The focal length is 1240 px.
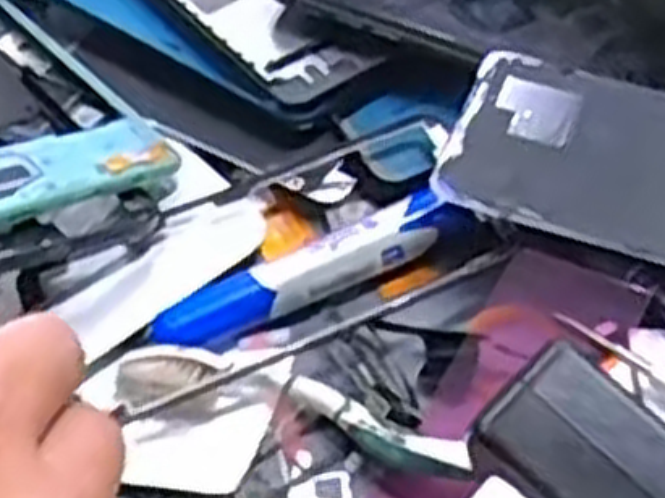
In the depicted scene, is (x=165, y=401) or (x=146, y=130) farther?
(x=146, y=130)

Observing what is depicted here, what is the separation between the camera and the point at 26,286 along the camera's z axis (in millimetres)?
376

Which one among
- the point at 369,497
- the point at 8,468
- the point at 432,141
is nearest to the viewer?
the point at 8,468

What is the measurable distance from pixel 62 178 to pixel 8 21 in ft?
0.334

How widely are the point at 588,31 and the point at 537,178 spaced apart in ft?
0.247

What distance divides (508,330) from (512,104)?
0.234ft

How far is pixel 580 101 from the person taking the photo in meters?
0.385

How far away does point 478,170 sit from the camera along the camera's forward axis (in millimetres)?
365

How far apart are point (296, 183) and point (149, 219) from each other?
1.91 inches

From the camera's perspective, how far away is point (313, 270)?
37.2 centimetres

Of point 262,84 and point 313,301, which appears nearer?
point 313,301

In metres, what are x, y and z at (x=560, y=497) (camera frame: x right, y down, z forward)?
(0.049, 0.053, 0.266)

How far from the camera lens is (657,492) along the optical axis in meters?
0.264

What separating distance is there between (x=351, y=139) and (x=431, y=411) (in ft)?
0.332

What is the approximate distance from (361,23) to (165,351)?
0.425 ft

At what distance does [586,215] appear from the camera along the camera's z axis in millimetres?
351

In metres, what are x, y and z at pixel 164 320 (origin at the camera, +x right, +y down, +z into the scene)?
(-0.048, 0.020, 0.370)

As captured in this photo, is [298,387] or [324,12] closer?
[298,387]

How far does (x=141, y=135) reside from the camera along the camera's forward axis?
403mm

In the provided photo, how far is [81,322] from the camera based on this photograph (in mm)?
385

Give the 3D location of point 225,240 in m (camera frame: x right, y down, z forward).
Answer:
(-0.033, -0.003, 0.392)

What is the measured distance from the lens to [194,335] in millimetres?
369

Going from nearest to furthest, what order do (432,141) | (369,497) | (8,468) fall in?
(8,468)
(369,497)
(432,141)
